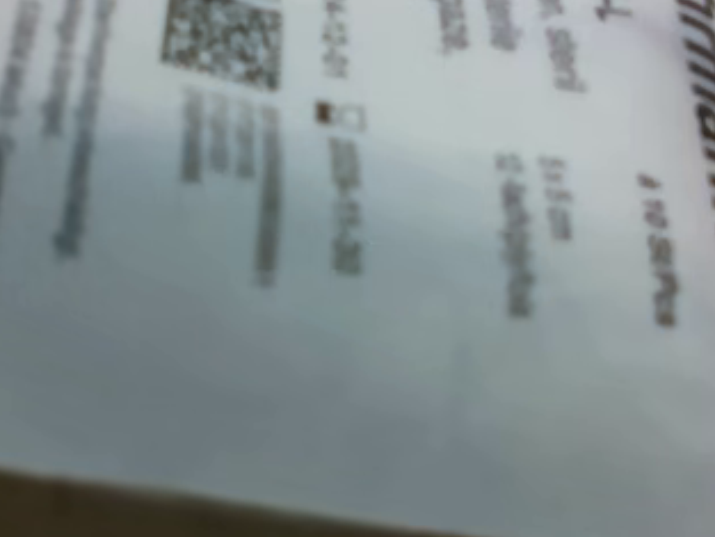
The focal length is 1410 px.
> Which is at less depth: the point at [638, 3] or the point at [277, 295]?
point at [277, 295]
> Depth to the cotton packet at [286, 158], please. I need it in meters. Leave out the unit.
0.088
> For this image, determine the depth of the point at [387, 163]. I need it in meters. Leave out the unit.
0.089
> i need the depth for the point at [119, 243]
I need it in meters. Leave out the unit.
0.082
> The point at [302, 410] nearer to the lens than the point at [46, 535]? Return a boolean.
True
> Where along the depth axis is the point at [615, 510], counting from the camera in meters? Leave out the unit.
0.082
> what is distance between the cotton packet at [286, 158] and the point at [638, 3]
I need it in meters. Leave out the unit.
0.033
